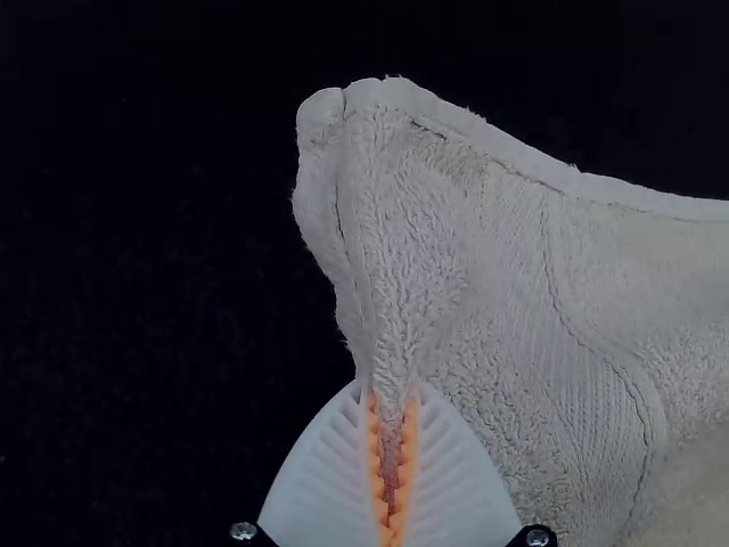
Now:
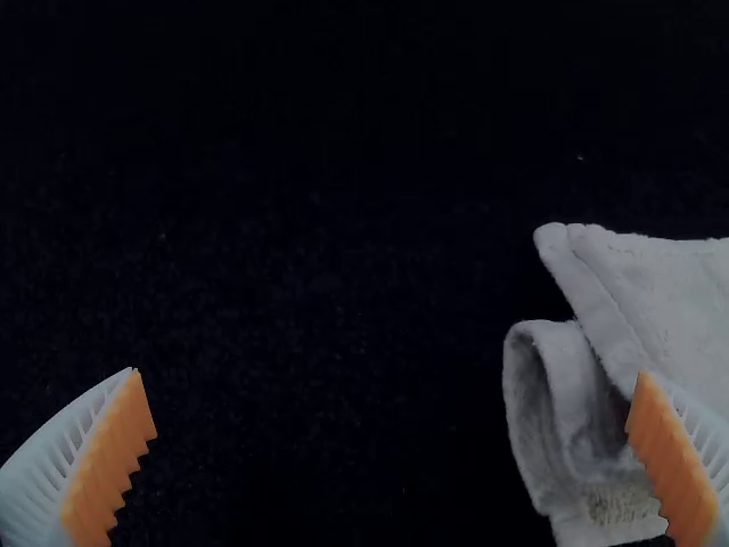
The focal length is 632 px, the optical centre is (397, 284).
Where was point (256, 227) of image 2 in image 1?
[77, 438]
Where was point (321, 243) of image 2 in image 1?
[138, 448]
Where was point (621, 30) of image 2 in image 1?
[476, 60]
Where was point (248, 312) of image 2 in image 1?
[88, 531]
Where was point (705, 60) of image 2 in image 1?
[589, 70]
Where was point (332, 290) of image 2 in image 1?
[156, 499]
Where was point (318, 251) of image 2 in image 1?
[136, 457]
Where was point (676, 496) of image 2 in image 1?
on the gripper
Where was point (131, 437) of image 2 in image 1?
on the gripper
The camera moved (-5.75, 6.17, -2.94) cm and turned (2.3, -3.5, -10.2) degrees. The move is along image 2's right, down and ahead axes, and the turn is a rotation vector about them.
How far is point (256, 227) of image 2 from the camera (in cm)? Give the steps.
Match in image 1: (77, 438)
Lens distortion: too large to triangulate
Depth by eye ~ 21.9 cm
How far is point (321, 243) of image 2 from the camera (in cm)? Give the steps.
Match in image 1: (138, 448)
Lens distortion: too large to triangulate
Depth by eye ~ 22.0 cm
